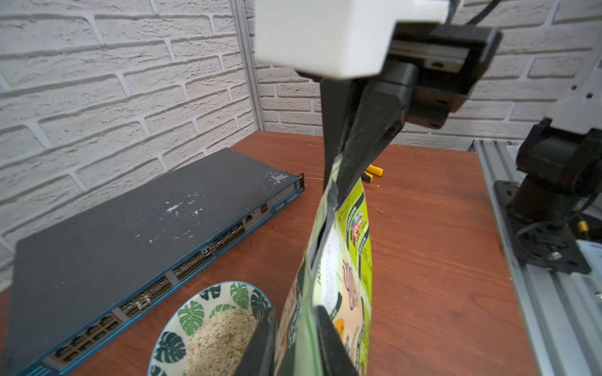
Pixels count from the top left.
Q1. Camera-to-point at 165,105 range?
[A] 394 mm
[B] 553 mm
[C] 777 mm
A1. [B] 553 mm

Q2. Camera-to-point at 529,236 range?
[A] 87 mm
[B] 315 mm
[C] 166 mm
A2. [B] 315 mm

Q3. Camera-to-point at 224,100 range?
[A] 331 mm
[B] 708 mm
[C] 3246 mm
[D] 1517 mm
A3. [B] 708 mm

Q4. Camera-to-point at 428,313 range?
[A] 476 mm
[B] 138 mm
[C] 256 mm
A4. [C] 256 mm

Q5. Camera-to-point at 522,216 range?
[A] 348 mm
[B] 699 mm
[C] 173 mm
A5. [A] 348 mm

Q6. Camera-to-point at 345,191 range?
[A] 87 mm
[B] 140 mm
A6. [B] 140 mm

